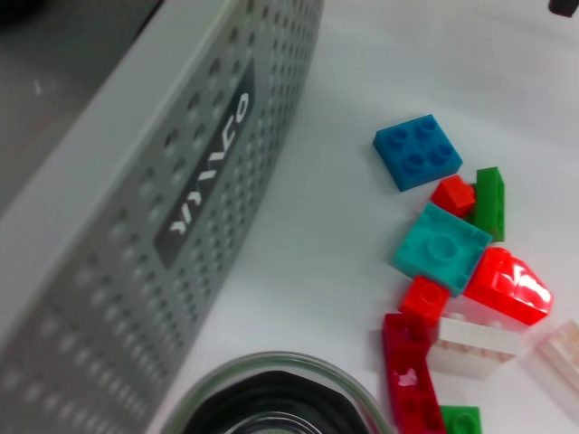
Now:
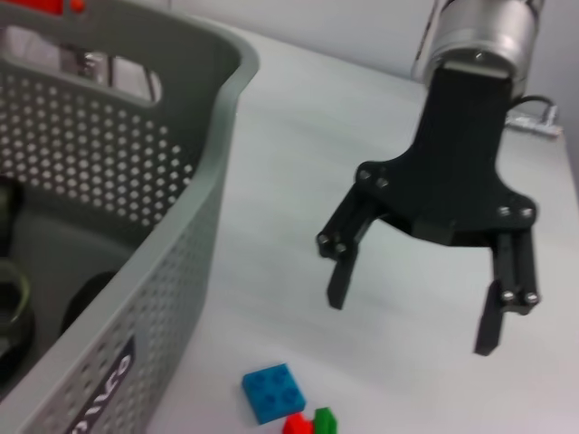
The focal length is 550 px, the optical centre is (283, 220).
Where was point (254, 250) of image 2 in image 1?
out of view
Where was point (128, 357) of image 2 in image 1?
[247, 97]
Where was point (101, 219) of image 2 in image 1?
out of view
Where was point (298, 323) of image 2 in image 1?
[440, 63]
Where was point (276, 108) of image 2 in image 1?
out of view
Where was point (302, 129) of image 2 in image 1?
out of view
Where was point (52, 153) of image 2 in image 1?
out of view
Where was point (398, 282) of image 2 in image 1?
out of view
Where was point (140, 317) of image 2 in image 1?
[260, 28]
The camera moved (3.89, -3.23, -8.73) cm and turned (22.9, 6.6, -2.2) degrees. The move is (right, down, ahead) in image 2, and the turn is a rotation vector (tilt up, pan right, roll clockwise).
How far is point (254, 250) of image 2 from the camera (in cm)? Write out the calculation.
In image 1: out of view, so can't triangulate
Estimated depth ≈ 45.5 cm
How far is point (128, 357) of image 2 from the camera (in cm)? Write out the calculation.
In image 1: (247, 97)
Lens distortion: small
Without the rotation = (247, 97) rotated by (-22.9, -6.6, 2.2) degrees = (183, 317)
Parallax in x = 183 − 128 = 55 px
Pixels from centre = 183 − 283 = -100 px
Depth = (focal length × move right − pixels from centre × move ahead) ÷ parallax = (550 × 3.89 − (-100) × (-8.73)) ÷ 55 = (2139.5 − 873) ÷ 55 = 1266.5 ÷ 55 = 23.0 cm
